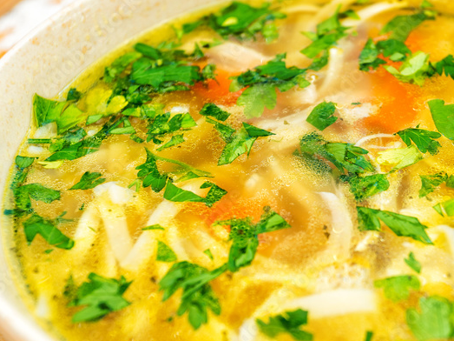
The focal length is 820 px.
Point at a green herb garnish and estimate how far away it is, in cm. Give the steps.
Location: (392, 223)
Edge pixels: (358, 214), (432, 242)
Size in pixels = sqrt((432 - 358)^2 + (242 - 214)^2) = 79 px
Actual size: about 2.0 cm
Distance from the camera = focal length * actual size / size in pixels = 820 * 2.0 / 79 = 20.8 cm
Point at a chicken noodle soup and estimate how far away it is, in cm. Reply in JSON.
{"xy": [328, 202], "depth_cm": 21.7}
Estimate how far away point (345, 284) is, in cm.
19.7
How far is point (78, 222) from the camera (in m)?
0.215
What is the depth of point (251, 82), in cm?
25.8
